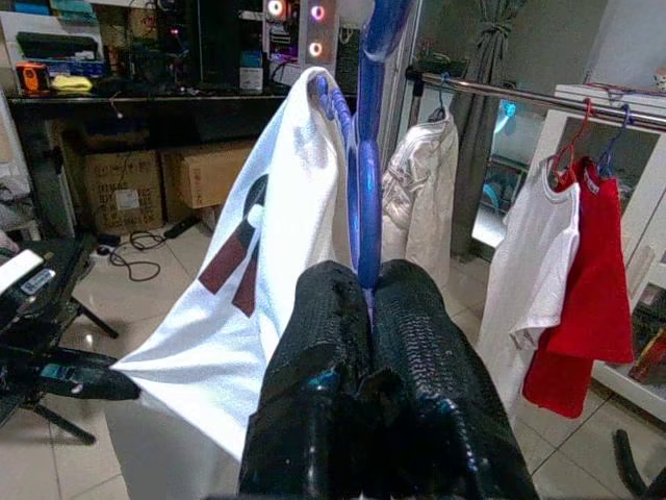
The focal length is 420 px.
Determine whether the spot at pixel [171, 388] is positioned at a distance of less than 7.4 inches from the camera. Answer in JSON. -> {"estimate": false}
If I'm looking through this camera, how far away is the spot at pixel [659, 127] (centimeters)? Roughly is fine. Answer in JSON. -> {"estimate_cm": 54}
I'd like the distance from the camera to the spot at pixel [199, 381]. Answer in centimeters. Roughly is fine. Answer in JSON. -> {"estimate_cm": 30}
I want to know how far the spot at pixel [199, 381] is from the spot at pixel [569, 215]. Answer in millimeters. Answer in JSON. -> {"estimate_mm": 549}
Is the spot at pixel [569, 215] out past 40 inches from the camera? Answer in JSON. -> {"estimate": false}
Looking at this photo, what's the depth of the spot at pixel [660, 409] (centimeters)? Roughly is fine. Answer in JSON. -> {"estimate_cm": 110}
